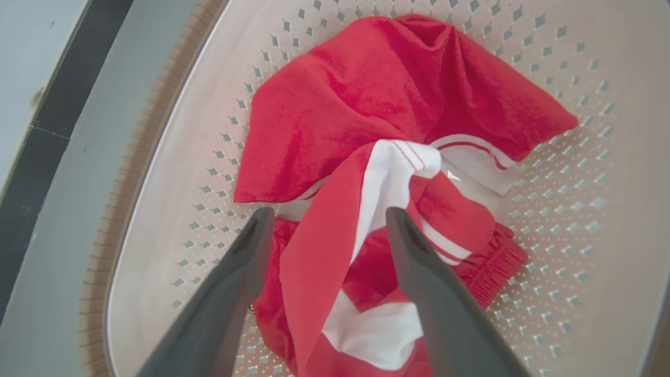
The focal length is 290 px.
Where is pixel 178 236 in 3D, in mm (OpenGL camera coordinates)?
(-90, -28, -163)

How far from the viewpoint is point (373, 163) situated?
0.137 metres

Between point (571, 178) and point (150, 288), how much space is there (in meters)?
0.238

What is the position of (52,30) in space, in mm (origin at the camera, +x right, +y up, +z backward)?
(-323, 180, -295)

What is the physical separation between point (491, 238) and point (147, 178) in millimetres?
196

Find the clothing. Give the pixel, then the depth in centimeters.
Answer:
[372,91], 16.8 centimeters

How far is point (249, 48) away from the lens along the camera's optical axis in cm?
16.5

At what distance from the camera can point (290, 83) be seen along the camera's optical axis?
16.4 cm

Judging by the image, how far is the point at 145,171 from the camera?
5.40 inches

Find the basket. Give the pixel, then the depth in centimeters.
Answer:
(631,148), 11.8 centimeters

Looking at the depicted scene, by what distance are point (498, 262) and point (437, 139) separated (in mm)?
96

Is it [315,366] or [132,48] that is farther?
[132,48]

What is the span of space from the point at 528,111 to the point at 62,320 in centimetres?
45.5

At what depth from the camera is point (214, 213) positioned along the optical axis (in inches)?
7.26

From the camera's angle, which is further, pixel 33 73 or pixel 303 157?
pixel 33 73

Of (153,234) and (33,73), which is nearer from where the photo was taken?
(153,234)

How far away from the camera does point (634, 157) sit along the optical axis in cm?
11.6

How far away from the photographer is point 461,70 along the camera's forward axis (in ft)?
0.553

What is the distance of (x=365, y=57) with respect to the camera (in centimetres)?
16.7
